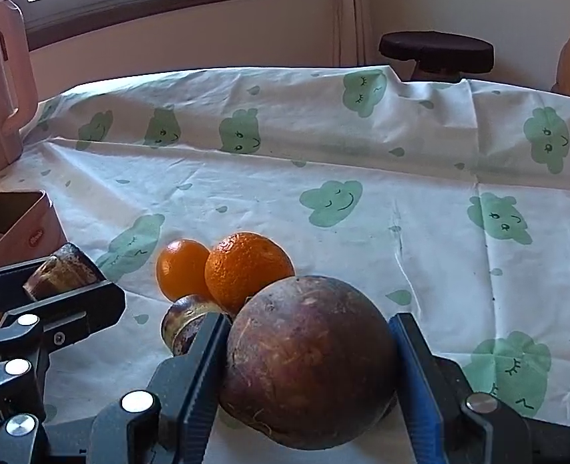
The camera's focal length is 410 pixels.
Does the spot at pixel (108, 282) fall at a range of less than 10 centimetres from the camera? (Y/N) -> N
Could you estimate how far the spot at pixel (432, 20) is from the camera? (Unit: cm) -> 207.4
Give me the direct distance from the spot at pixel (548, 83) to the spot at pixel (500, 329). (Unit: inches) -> 92.3
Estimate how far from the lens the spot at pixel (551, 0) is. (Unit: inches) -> 63.0
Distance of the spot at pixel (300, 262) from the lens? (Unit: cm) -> 24.7
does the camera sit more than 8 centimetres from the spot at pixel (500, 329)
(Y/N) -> Y
